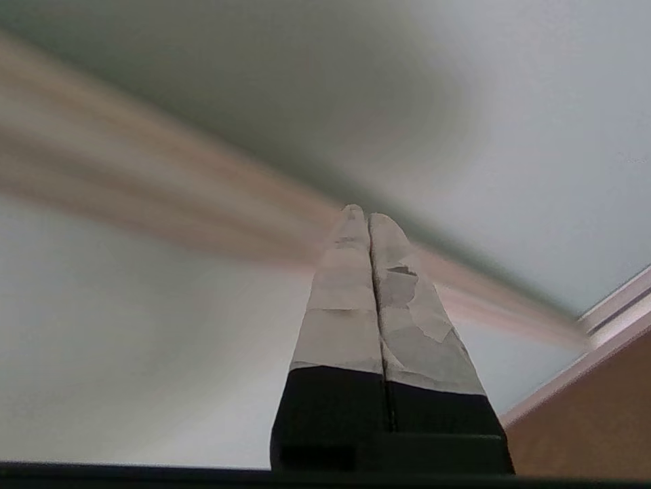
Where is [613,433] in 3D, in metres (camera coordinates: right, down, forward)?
(0.433, 0.285, 0.651)

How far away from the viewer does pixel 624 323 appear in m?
0.617

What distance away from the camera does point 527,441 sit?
71.1cm

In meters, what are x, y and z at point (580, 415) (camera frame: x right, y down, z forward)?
(0.400, 0.270, 0.682)

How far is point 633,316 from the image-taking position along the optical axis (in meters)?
0.615

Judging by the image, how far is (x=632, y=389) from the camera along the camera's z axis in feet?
2.158

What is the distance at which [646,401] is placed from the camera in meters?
0.644

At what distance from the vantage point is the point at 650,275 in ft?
1.911

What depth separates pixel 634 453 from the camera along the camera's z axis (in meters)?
0.630

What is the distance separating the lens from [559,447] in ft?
2.241

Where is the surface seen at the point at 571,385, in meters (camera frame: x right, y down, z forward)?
(0.398, 0.228, 0.703)

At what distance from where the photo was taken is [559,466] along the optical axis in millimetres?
673
